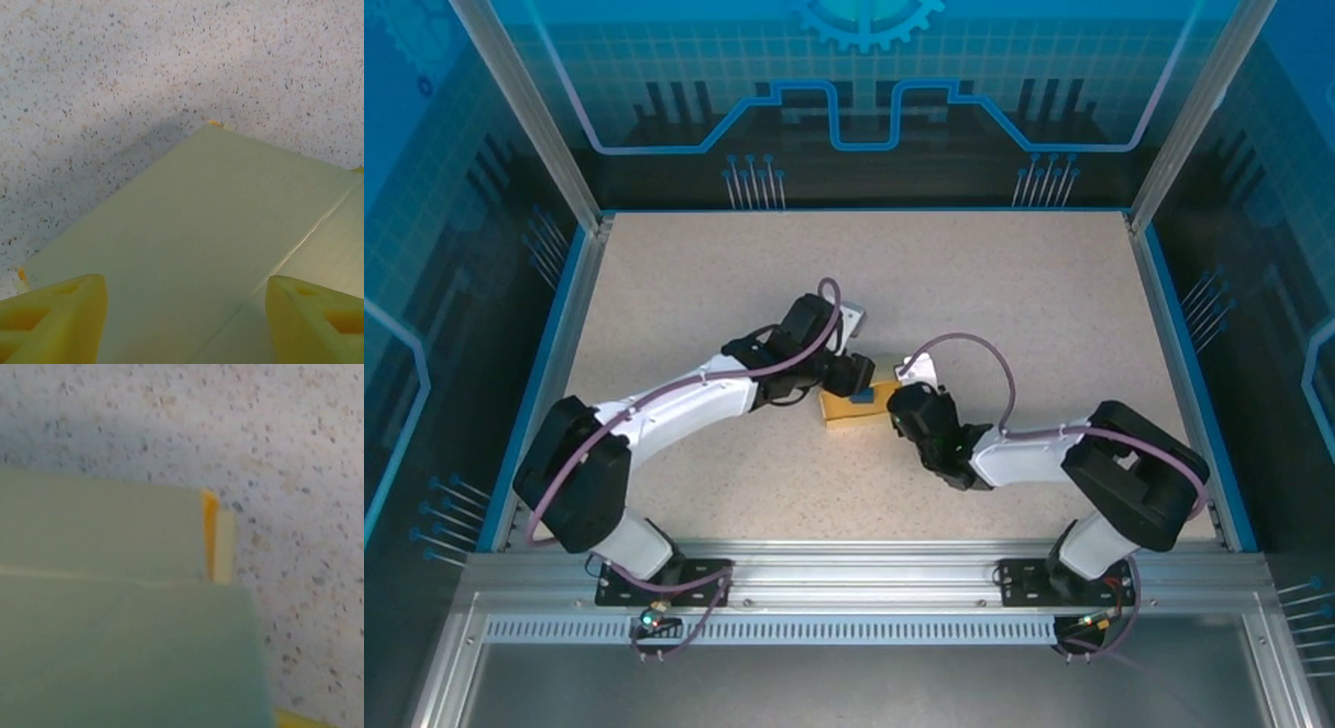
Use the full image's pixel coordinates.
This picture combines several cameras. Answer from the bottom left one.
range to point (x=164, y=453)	20.9 cm
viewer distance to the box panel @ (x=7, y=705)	8.2 cm
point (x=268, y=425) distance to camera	22.0 cm
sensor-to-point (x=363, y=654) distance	16.8 cm
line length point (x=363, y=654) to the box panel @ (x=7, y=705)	12.1 cm
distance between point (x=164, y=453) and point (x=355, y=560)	8.3 cm
